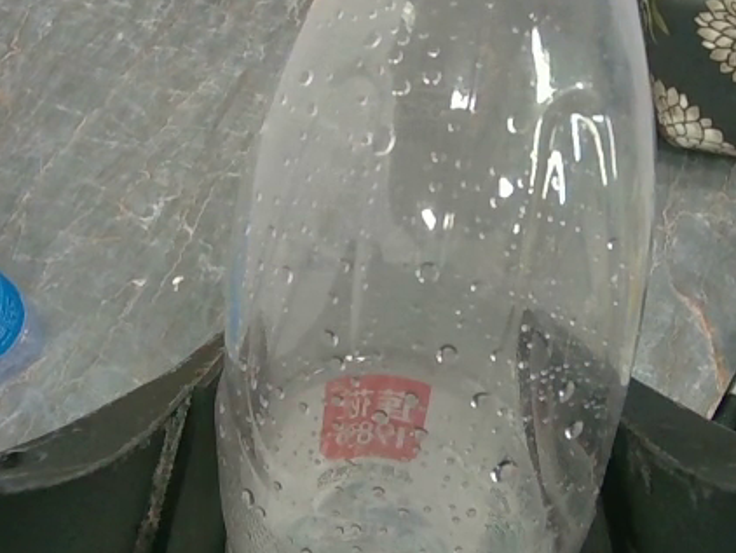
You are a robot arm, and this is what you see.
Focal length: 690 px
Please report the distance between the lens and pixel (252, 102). ~54.2 cm
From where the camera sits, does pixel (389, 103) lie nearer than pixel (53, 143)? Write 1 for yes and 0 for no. 1
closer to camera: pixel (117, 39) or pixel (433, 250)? Pixel (433, 250)
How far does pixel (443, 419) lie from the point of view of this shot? ~7.7 cm
